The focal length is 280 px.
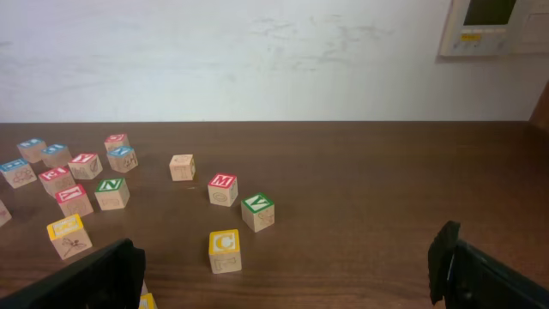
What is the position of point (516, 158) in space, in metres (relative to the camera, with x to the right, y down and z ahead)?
(0.429, 0.009, 0.483)

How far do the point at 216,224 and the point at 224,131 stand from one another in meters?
0.274

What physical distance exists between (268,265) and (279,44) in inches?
16.48

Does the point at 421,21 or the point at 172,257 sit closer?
the point at 172,257

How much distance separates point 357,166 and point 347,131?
134mm

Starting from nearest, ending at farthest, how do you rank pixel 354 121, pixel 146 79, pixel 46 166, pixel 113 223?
1. pixel 113 223
2. pixel 46 166
3. pixel 146 79
4. pixel 354 121

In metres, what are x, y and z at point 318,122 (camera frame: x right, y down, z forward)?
(0.105, -0.070, 0.627)

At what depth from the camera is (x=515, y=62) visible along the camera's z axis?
0.561 m

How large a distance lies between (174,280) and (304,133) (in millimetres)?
380

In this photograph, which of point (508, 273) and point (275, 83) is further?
point (275, 83)

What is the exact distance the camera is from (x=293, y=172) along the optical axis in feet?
1.473

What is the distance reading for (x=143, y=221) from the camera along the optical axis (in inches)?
13.98

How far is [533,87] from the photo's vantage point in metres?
0.587

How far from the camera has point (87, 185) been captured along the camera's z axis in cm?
42.3

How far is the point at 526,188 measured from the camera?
407 mm

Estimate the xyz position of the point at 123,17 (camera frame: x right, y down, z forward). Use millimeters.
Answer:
(-282, -258, 525)

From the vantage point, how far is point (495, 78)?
576 mm

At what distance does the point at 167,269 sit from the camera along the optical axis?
0.291m

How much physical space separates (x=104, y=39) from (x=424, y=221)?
2.094ft

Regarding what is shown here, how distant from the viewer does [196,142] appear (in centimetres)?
54.3

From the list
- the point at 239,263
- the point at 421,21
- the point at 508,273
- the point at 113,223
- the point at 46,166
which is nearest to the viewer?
the point at 508,273

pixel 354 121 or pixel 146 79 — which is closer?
pixel 146 79

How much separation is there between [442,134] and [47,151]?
2.392 feet
